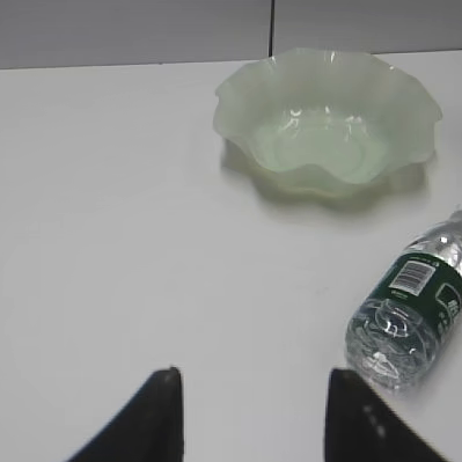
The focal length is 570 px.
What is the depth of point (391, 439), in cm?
8.8
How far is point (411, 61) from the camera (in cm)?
70.0
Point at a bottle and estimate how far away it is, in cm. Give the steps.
Location: (398, 329)
Edge pixels: (390, 268), (458, 313)
Span in the image = √((458 - 390)² + (313 - 268)²) = 82 px
Physical span ≈ 5.4 cm
Distance from the camera = focal length · physical span / span in the image = 570 · 5.4 / 82 = 37.5 cm
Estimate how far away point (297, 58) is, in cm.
60.6
